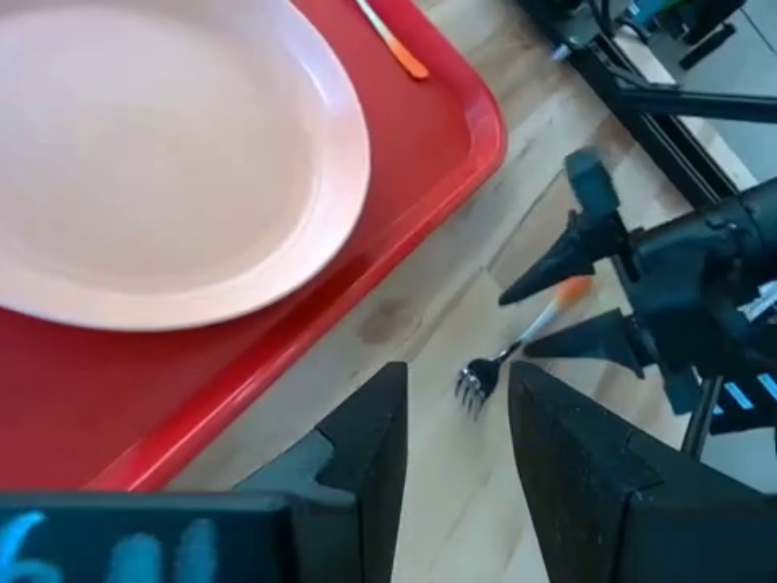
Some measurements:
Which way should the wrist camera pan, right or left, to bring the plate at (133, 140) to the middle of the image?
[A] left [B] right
[A]
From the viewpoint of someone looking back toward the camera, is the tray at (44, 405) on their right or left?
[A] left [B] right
[B]
